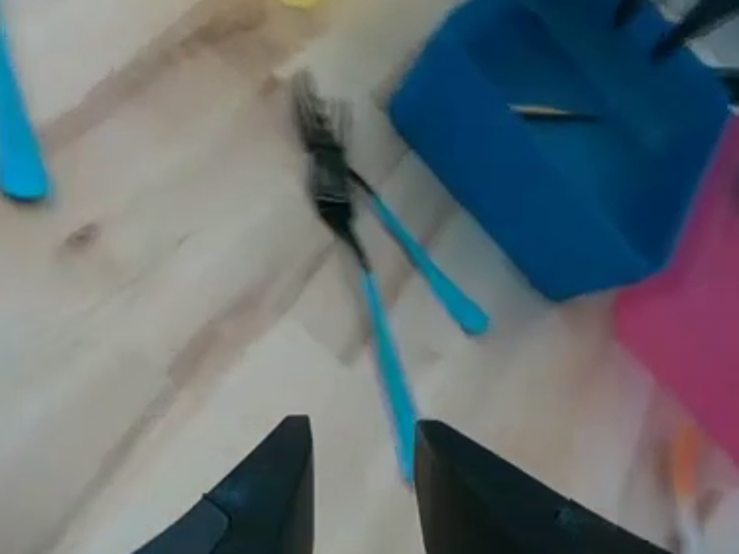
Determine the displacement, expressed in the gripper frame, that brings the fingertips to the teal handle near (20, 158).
129 mm to the left; 35 mm up; 173 mm forward
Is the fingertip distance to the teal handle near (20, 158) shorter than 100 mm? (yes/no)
no
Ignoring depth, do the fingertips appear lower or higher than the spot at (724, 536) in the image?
higher
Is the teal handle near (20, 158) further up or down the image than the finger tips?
up
